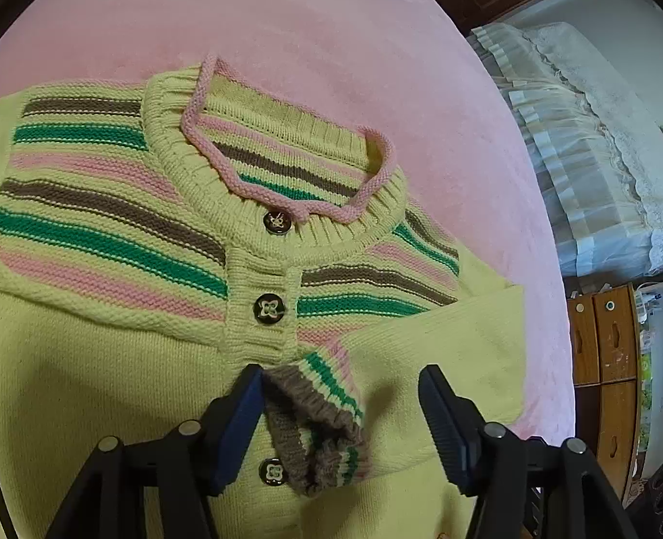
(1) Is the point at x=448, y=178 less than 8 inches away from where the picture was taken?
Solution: nope
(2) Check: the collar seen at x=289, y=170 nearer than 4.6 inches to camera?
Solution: nope
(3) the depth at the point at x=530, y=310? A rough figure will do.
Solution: That's 12 inches.
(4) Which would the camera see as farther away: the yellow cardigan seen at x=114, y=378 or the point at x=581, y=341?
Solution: The point at x=581, y=341, I'd say.
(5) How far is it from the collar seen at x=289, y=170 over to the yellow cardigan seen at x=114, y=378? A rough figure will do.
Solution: Looks like 5 inches.
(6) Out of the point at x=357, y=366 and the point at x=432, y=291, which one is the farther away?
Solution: The point at x=432, y=291 sits farther back.
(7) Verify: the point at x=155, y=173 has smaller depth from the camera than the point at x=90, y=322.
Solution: nope
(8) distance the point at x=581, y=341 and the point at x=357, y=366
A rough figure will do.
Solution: It comes to 45 inches.
